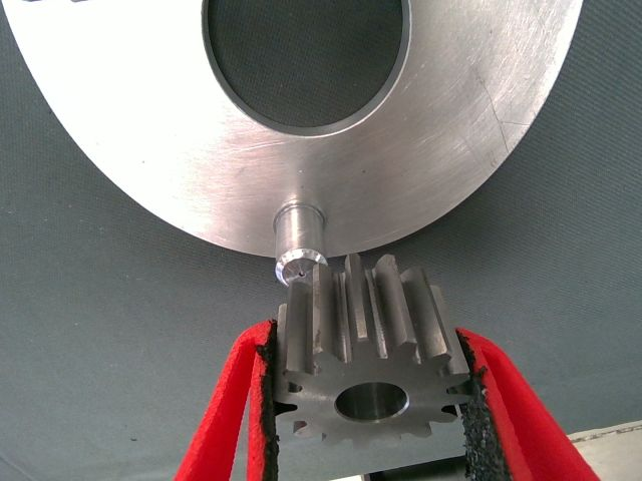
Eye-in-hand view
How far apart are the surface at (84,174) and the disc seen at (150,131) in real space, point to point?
approximately 3.0 cm
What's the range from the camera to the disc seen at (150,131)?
approximately 10.4 cm
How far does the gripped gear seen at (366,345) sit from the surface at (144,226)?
approximately 9.1 cm
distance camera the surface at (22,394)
approximately 17.1 cm
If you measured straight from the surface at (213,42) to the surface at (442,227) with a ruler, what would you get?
approximately 9.3 cm
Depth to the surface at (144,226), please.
approximately 12.8 cm
